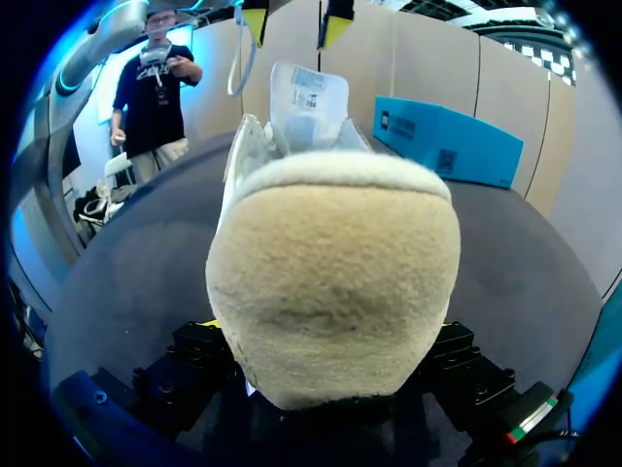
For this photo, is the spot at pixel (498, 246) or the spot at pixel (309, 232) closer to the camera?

spot at pixel (309, 232)

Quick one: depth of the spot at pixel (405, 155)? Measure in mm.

410

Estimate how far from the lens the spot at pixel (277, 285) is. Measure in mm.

45

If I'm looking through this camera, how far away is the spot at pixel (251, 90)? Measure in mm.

1385

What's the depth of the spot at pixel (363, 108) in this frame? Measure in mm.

1414

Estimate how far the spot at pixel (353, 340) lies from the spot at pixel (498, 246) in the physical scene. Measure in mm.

259

